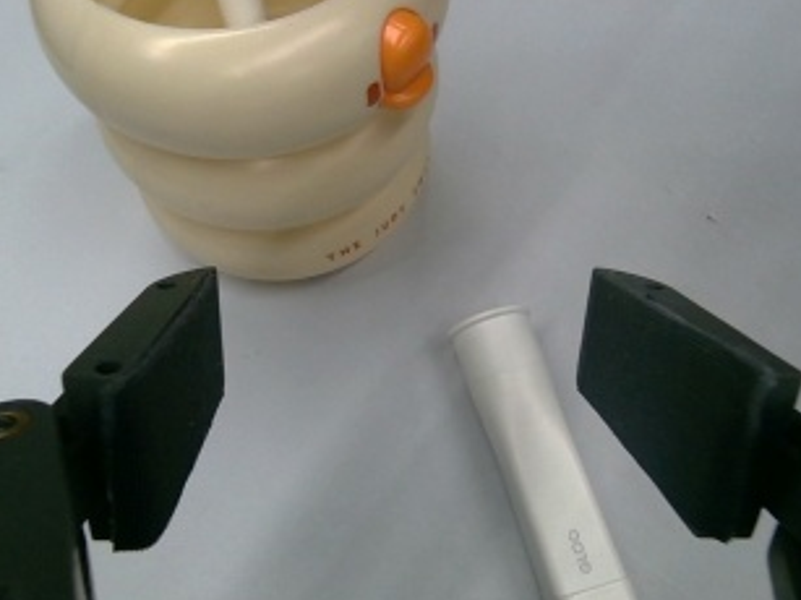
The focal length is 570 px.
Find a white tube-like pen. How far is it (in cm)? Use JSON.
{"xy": [536, 447], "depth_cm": 15.5}
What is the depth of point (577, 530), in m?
0.15
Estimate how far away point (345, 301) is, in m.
0.20
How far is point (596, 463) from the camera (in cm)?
17.4
